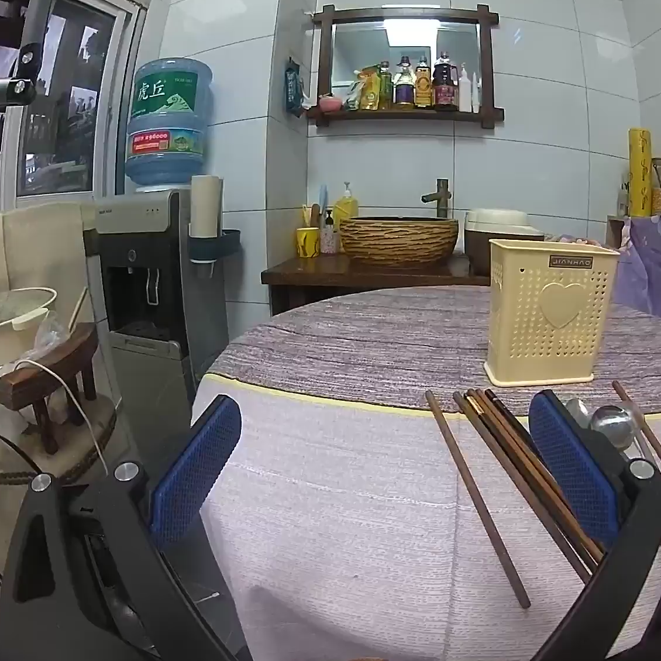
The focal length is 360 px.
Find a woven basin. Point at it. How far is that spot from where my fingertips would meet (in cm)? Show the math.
Where the fingertips would meet: at (384, 386), depth ≈ 13.1 cm
Woven basin: at (372, 240), depth ≈ 102.4 cm
Ahead = object depth − fingertip depth = 102.4 − 13.1 = 89.3 cm
Right of the fingertips ≈ -3.5 cm
Down from the fingertips ≈ -18.7 cm
Distance = √(ahead² + right² + down²) = √(89.3² + (-3.5)² + (-18.7)²) = 91.3 cm
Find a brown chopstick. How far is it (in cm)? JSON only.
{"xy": [512, 575], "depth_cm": 14.8}
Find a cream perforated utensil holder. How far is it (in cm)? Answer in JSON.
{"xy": [551, 292], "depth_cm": 34.3}
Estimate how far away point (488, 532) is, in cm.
18.5
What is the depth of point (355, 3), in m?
1.198
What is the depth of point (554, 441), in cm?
8.7
